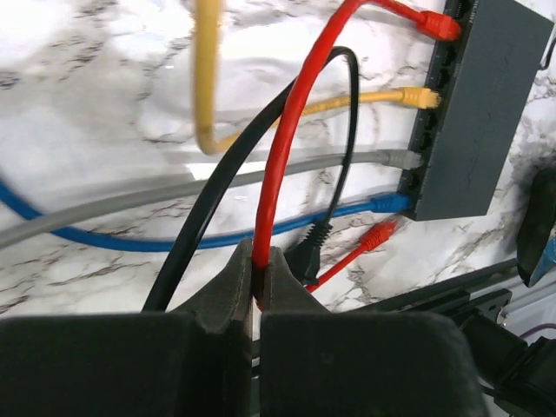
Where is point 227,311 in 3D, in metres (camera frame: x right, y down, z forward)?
(-0.012, 0.023, 0.080)

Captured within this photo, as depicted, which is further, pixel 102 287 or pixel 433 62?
pixel 433 62

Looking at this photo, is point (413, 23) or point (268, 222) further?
point (413, 23)

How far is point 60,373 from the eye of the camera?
0.031 metres

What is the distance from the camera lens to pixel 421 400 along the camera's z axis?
0.029 metres

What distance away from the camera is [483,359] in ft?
1.177

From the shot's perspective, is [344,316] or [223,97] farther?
[223,97]

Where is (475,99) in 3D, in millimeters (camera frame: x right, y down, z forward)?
(140, -81, 241)

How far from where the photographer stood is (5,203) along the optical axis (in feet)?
0.469

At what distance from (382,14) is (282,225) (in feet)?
0.476

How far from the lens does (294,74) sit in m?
0.192

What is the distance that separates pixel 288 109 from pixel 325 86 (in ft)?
0.377

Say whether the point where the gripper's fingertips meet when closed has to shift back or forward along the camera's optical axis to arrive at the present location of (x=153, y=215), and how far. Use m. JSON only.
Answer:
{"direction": "forward", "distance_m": 0.031}

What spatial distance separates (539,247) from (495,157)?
166mm

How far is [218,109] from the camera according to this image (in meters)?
0.178

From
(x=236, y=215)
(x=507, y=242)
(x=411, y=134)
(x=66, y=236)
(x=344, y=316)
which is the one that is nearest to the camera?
(x=344, y=316)

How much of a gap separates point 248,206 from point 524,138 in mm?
307

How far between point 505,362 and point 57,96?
16.99 inches

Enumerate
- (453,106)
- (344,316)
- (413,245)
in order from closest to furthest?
(344,316) < (453,106) < (413,245)

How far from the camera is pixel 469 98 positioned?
0.238 meters

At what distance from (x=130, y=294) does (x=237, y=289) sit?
121 mm

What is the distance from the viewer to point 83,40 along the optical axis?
0.457 ft

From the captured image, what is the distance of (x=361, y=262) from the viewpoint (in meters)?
0.282

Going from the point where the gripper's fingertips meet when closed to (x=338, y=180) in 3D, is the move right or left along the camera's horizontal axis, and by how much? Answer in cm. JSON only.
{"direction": "right", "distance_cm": 4.6}

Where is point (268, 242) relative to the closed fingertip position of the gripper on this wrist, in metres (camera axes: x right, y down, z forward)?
(0.002, -0.009, -0.035)

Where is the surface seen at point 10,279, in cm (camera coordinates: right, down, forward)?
(-12.6, 3.1, 15.7)

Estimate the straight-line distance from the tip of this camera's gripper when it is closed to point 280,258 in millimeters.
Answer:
24
